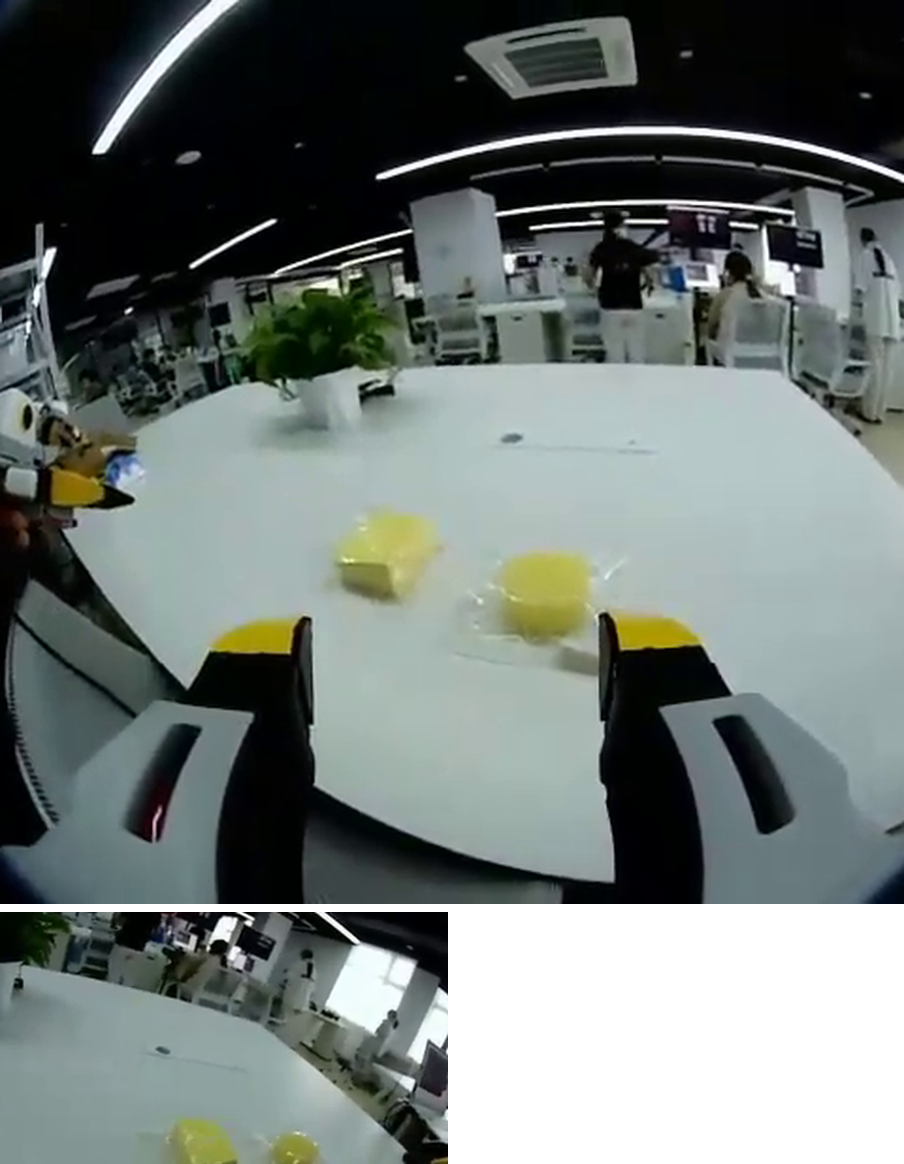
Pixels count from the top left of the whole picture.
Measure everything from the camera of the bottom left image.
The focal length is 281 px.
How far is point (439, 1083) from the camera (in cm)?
89.3
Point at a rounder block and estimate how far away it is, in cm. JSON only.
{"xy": [295, 1152], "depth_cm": 44.8}
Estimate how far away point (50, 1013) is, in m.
0.620
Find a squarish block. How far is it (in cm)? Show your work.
Location: (203, 1152)
Edge pixels: (171, 1152), (235, 1152)
Span in the image = 235 - 171 = 64 px
True span: about 8.8 cm
Distance = focal length * true span / span in the image = 281 * 8.8 / 64 = 38.6 cm
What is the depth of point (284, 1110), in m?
0.670
